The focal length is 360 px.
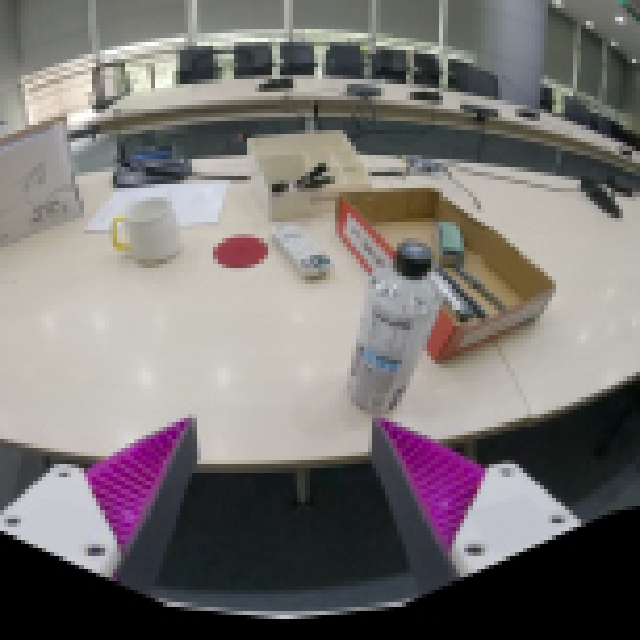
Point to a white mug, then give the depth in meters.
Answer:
(148, 227), 0.511 meters

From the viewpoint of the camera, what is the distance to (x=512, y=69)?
3.202 m

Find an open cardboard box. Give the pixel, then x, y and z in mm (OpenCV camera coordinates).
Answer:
(453, 257), at (229, -102, 587)

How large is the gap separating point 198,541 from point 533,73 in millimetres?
5324

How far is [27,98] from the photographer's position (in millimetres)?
3205

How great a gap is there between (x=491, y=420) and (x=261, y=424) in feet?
0.875

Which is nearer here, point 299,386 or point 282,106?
point 299,386

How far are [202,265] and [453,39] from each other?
694.4 cm

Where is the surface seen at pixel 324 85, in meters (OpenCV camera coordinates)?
(0.056, -1.467, 1.968)

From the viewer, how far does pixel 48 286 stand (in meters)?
0.506

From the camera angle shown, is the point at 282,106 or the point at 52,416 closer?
the point at 52,416

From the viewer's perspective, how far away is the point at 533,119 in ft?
6.878

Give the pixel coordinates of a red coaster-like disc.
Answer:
(240, 248)

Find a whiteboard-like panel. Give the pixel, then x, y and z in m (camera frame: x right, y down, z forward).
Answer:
(10, 177), at (-0.650, -0.286, 0.513)

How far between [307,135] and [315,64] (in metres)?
4.778

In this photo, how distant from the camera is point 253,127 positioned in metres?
2.299

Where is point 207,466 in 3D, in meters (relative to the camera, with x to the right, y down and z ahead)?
(-0.110, 0.151, 0.337)

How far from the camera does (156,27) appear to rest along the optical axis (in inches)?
133.26

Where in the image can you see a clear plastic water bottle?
(391,340)

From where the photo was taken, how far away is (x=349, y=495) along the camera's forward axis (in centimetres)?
114.3

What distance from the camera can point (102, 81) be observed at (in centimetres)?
357.4

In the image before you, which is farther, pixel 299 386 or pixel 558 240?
pixel 558 240

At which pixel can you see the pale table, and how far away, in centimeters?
(110, 345), 43.2 centimeters
